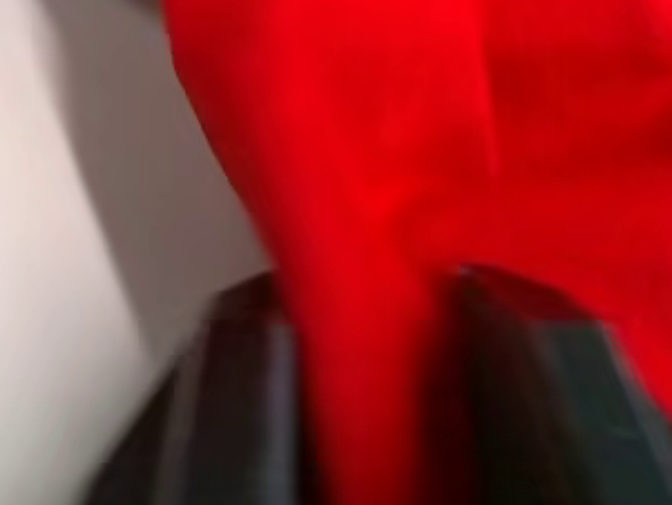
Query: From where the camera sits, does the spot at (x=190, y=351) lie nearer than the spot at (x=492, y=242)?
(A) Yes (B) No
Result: (A) Yes
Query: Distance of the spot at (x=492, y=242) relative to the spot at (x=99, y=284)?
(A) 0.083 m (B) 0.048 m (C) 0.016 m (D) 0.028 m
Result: (B) 0.048 m
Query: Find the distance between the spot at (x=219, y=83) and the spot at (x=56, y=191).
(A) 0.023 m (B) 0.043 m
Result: (A) 0.023 m
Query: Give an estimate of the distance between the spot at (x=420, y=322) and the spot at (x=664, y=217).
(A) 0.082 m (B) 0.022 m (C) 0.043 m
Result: (C) 0.043 m
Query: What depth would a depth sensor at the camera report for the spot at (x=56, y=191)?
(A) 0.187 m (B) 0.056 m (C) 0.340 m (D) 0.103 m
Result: (D) 0.103 m
